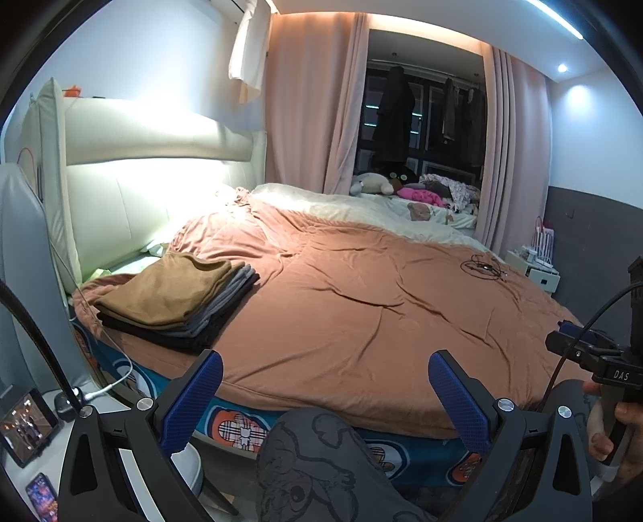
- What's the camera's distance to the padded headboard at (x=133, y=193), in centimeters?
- The camera is 67.9 cm from the padded headboard at (x=133, y=193).
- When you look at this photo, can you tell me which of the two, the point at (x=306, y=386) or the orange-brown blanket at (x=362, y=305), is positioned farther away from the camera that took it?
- The orange-brown blanket at (x=362, y=305), by depth.
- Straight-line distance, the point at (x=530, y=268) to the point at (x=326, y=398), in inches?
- 74.6 in
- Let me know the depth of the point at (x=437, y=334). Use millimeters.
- Roughly 524 mm.
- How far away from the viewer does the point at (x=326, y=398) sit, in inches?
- 13.5 in, roughly.
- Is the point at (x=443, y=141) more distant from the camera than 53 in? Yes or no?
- Yes.
